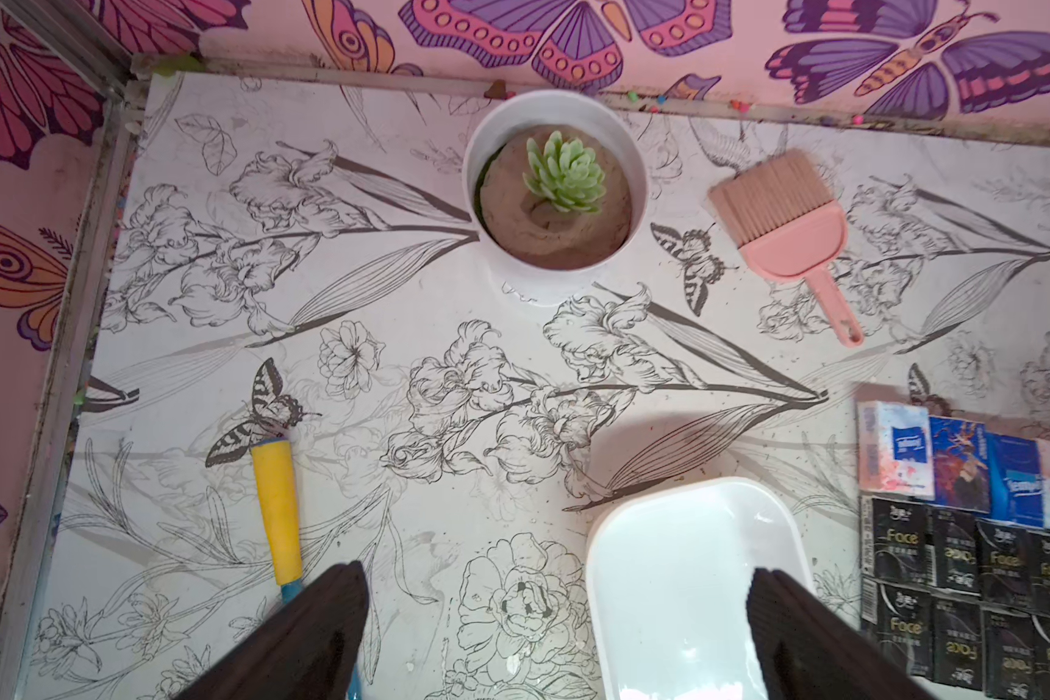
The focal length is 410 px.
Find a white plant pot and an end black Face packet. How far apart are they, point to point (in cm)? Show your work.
White plant pot: at (539, 107), depth: about 29.8 cm
End black Face packet: at (1003, 541), depth: about 36.1 cm
Offset in the image plane: about 51.7 cm
Depth offset = 36.1 - 29.8 = 6.3 cm
Straight-line distance = sqrt(offset in the image plane^2 + depth offset^2) = sqrt(51.7^2 + 6.3^2) = 52.1 cm
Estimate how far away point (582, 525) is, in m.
0.353
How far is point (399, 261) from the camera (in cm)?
37.8
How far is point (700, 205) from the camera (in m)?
0.420
